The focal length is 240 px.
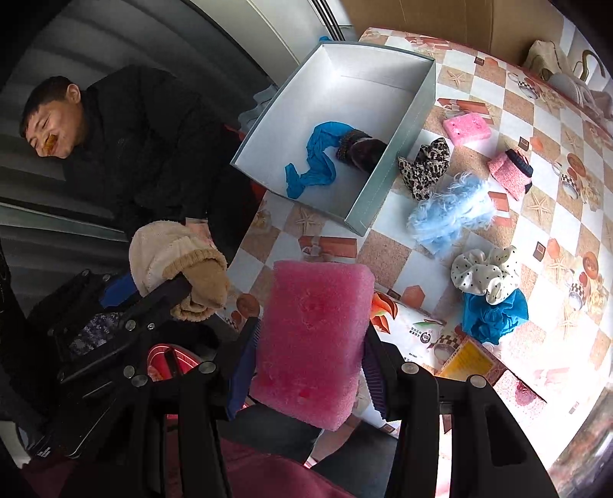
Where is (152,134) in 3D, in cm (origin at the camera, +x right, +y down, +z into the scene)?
(-40.5, -32.9, 44.7)

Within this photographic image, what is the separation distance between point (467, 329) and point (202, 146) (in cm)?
71.3

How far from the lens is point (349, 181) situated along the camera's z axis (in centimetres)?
33.8

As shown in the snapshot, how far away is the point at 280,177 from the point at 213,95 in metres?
0.903

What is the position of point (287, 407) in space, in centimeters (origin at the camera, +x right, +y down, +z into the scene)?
(-0.9, 6.4, 9.0)

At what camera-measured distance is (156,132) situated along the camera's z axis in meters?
0.454

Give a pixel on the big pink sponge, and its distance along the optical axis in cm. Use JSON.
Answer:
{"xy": [312, 344], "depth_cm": 9.2}

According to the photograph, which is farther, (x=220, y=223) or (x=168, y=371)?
(x=168, y=371)

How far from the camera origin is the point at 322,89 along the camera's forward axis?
360mm

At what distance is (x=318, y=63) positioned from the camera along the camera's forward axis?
30.7cm

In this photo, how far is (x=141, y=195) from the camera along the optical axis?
559 mm

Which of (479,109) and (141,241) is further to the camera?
(479,109)

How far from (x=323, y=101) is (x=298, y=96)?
0.213ft

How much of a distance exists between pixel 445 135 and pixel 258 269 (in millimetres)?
378

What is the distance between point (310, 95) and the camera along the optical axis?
349 mm

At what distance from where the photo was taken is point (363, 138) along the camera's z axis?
0.285 meters

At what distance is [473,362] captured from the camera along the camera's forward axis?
183 millimetres

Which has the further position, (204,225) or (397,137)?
(204,225)
